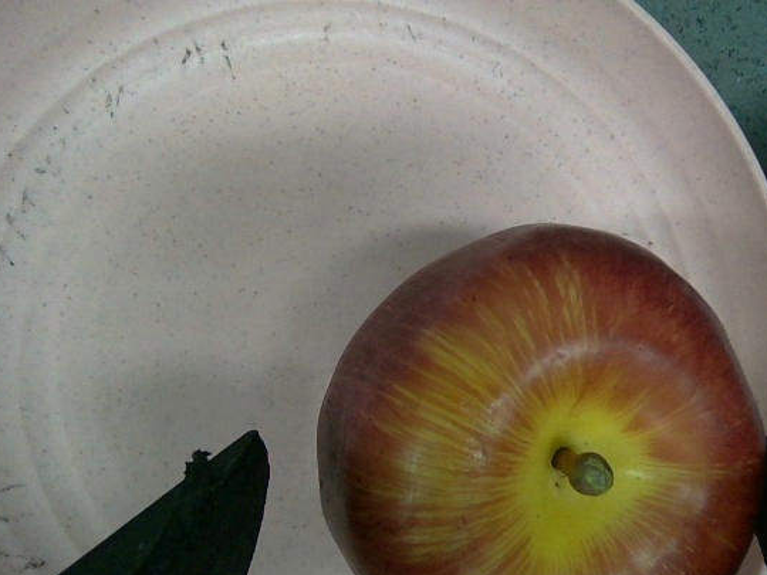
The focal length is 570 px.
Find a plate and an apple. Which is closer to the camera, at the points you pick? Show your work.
Plate: at (223, 173), depth ≈ 14.9 cm
Apple: at (541, 436), depth ≈ 8.1 cm
Comparison: 8.1 < 14.9
Answer: apple
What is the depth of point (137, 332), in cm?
14.2
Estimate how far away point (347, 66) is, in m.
0.155
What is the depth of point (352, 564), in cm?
9.0
